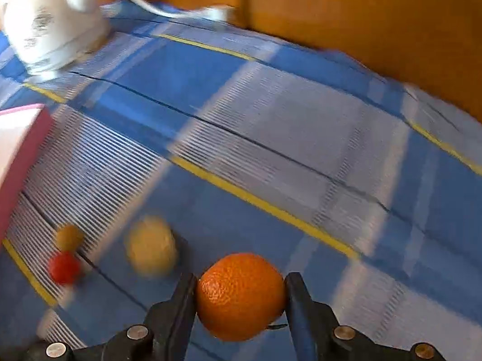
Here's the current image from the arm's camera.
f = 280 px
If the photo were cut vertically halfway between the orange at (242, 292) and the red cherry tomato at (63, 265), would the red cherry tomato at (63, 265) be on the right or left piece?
Left
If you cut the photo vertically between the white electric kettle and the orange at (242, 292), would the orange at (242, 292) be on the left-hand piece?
No
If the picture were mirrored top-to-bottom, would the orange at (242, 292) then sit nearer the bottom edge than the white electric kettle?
No
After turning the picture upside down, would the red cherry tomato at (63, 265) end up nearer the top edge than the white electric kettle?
Yes
